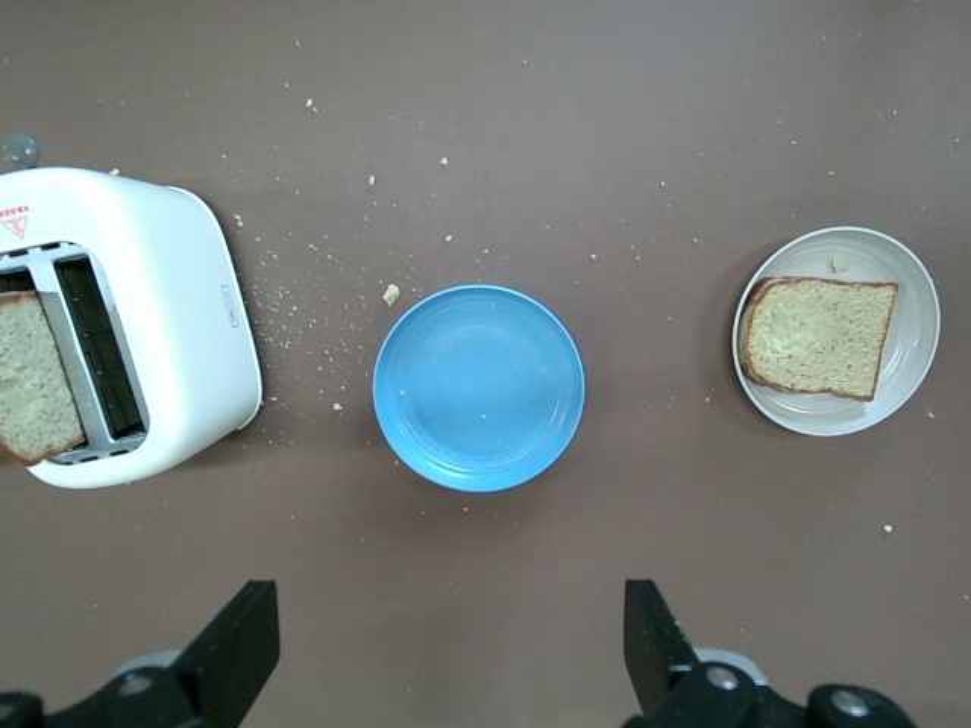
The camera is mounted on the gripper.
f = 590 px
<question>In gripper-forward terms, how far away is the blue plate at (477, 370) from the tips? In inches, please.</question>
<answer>about 15.9 in</answer>
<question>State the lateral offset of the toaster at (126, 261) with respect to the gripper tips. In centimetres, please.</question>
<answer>23.5 cm to the left</answer>
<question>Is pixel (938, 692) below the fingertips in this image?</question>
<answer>yes</answer>
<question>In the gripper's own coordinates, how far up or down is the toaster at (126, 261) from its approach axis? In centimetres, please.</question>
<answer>11.5 cm up</answer>
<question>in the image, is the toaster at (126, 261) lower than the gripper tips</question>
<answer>no</answer>
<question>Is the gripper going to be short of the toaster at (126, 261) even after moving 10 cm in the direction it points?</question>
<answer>yes</answer>
